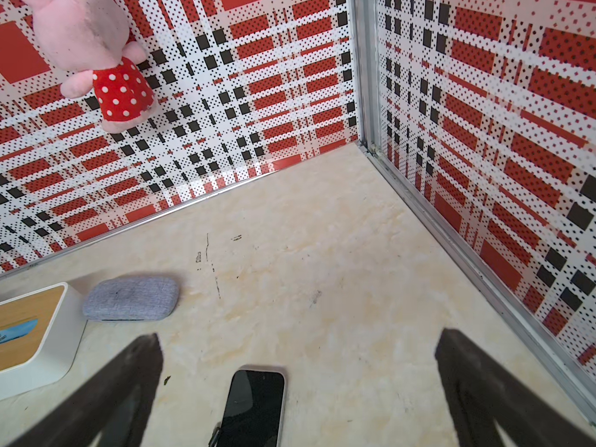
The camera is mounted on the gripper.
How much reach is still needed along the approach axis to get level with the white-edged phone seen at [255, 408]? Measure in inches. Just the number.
5.3
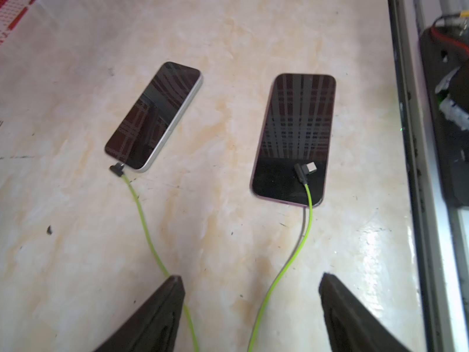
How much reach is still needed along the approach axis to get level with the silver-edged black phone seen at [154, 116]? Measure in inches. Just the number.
7.7
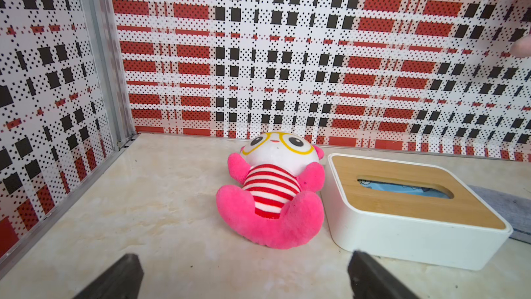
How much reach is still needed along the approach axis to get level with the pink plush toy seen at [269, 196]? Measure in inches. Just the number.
5.3
